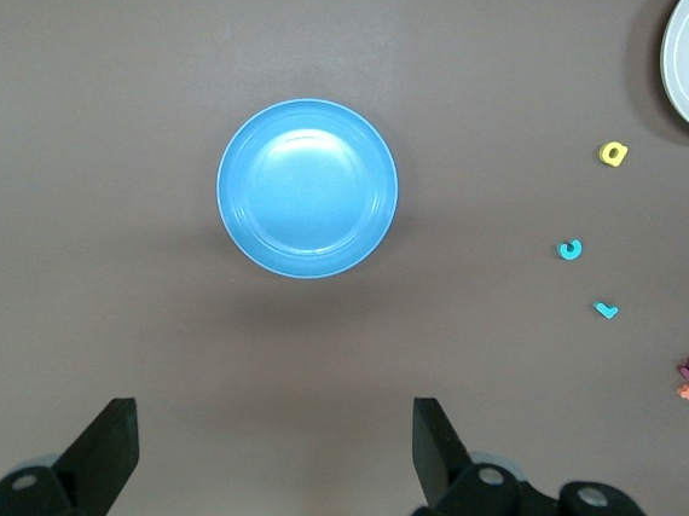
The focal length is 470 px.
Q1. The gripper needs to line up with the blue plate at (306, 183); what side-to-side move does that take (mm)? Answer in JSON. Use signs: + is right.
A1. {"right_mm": 10}

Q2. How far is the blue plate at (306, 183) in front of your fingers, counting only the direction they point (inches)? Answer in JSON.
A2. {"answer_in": 14.8}

